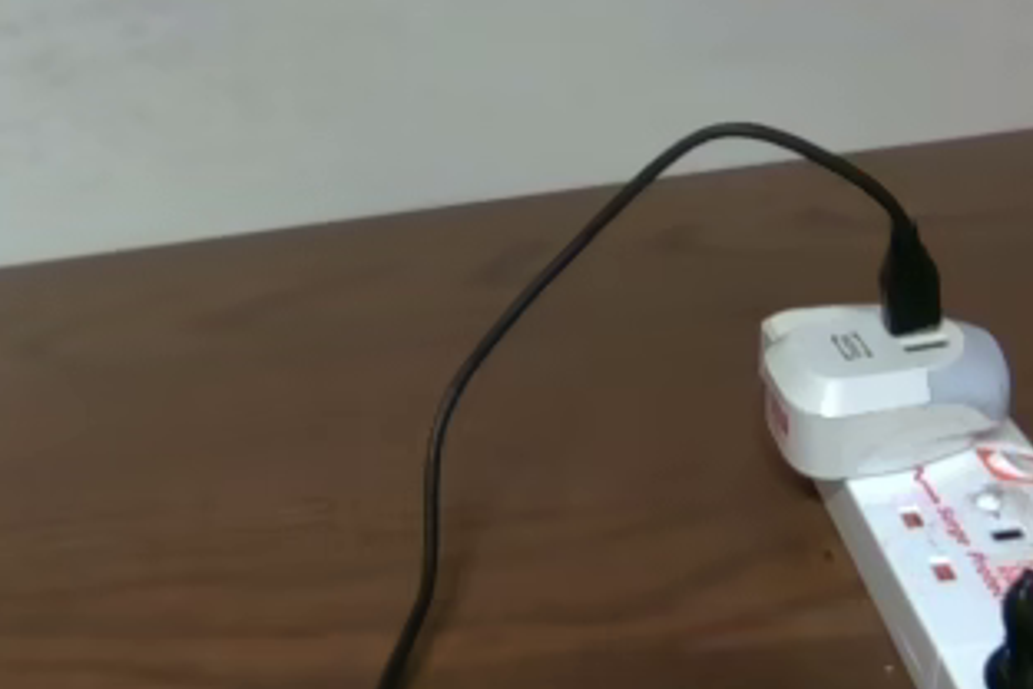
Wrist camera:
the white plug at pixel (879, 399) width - 0.046 metres
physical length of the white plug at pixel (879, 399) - 0.070 metres
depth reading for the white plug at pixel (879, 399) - 0.321 metres
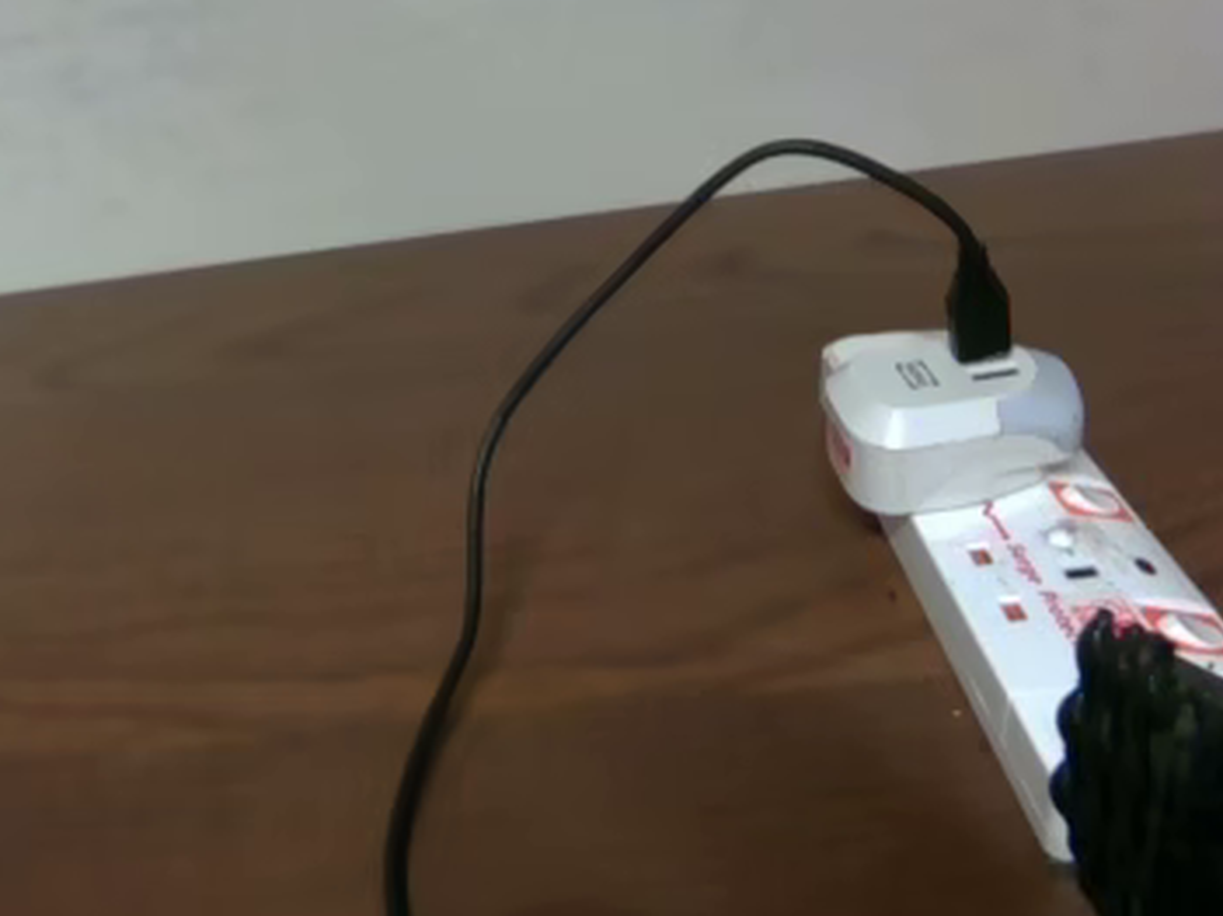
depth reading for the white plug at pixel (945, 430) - 0.321 metres
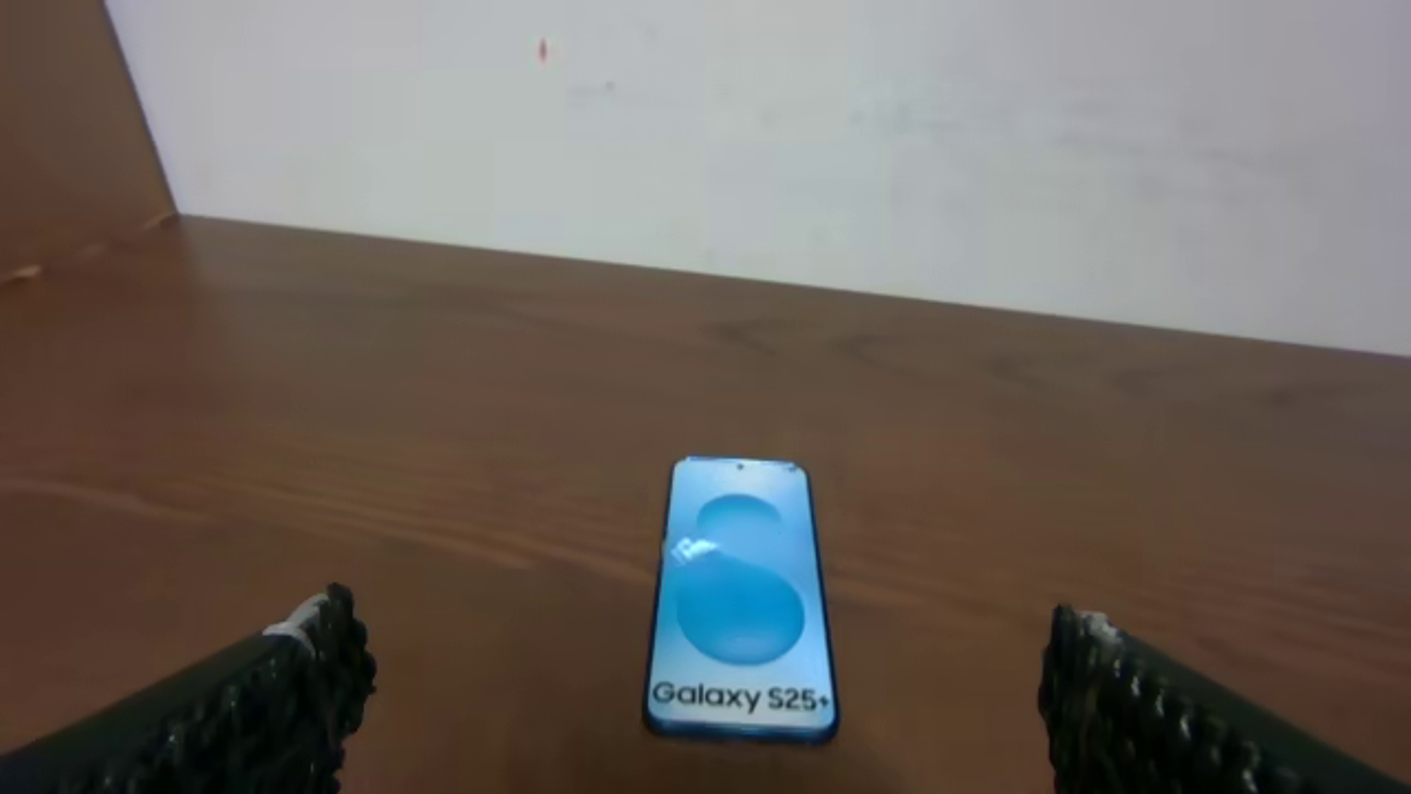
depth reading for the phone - 0.282 metres
